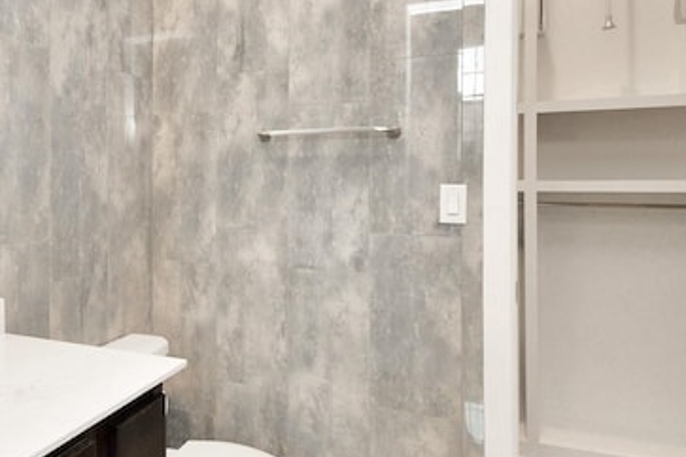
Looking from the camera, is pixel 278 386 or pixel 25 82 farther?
pixel 278 386

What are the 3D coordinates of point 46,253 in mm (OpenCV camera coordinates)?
(-828, 73, 1521)

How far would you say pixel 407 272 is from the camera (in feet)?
5.94

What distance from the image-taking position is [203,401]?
2.03 meters

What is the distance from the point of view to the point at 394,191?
1809 mm

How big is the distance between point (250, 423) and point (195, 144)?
969mm

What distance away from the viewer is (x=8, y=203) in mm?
1374

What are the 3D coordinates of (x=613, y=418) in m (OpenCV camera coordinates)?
(1.14, 0.81, 2.85)

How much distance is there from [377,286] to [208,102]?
2.73 feet

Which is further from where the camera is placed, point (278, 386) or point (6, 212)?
point (278, 386)

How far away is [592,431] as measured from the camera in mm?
2873

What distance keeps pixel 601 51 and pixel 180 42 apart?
1906 millimetres

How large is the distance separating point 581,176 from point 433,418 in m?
1.51

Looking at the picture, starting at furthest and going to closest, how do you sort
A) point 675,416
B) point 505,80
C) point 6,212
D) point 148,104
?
point 675,416, point 148,104, point 505,80, point 6,212

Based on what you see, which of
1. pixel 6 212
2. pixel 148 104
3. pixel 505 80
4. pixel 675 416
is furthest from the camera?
pixel 675 416

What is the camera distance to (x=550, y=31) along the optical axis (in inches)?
111

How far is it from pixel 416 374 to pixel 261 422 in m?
0.55

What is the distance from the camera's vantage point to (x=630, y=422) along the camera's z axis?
284cm

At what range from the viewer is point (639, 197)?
8.89ft

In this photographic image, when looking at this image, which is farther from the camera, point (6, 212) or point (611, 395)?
point (611, 395)

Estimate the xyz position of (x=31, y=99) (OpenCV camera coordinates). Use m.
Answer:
(-0.83, -0.35, 1.42)

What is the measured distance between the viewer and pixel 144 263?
1998 millimetres

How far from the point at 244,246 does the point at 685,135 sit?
1.96 m
